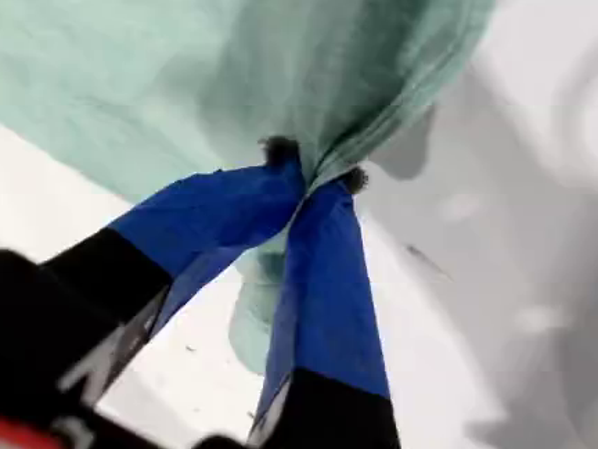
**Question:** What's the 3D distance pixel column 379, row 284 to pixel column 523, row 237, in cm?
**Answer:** About 5.9 centimetres.

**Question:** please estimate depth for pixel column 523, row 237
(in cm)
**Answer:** About 22.5 centimetres.

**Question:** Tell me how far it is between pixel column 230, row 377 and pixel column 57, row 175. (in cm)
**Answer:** About 12.7 centimetres.

